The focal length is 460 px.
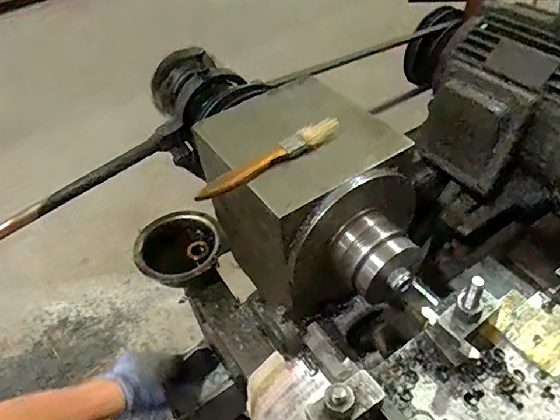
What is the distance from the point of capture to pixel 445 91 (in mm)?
607

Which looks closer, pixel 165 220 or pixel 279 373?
pixel 279 373

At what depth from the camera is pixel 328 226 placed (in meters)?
0.413

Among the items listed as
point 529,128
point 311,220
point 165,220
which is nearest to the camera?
point 311,220

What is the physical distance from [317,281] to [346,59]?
1.122 ft

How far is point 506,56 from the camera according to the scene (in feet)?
1.884

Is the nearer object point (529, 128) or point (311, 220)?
point (311, 220)

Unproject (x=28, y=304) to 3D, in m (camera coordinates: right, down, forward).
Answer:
(-0.897, 0.336, 1.650)

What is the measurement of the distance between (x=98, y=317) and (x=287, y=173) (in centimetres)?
116.5

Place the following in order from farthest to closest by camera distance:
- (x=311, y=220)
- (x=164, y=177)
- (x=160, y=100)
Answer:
(x=164, y=177)
(x=160, y=100)
(x=311, y=220)

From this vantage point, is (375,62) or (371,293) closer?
(371,293)

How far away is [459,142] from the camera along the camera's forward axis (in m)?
0.627

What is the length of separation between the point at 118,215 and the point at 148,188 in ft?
0.605

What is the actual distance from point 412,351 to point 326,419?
108 millimetres

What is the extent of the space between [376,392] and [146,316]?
1.356m

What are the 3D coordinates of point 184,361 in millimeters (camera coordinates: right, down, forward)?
(-129, 204, 622)

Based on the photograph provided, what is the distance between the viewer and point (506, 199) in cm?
64.4

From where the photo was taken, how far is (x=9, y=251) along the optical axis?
161.8 centimetres

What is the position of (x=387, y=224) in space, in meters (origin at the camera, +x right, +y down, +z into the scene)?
(0.100, 0.013, 0.432)

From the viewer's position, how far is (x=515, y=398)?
35.8 centimetres

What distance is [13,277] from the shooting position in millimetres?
1640

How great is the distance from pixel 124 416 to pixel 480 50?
4.100 ft

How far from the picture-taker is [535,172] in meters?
0.591
